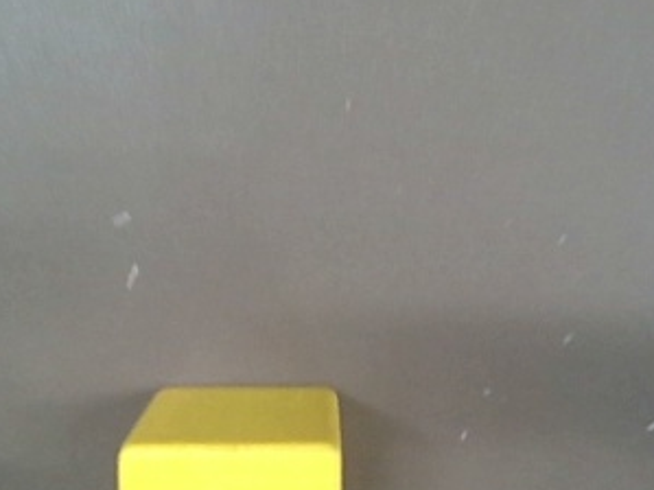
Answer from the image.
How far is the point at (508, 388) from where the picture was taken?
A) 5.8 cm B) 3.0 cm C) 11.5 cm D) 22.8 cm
D) 22.8 cm
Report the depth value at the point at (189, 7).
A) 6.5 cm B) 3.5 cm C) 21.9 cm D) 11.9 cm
C) 21.9 cm
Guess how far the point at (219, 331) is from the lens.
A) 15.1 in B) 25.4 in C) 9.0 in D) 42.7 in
C) 9.0 in
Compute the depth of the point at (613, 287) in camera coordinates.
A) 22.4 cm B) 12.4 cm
A) 22.4 cm
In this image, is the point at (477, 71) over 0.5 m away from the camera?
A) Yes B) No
B) No
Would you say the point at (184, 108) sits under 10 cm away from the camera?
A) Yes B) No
B) No
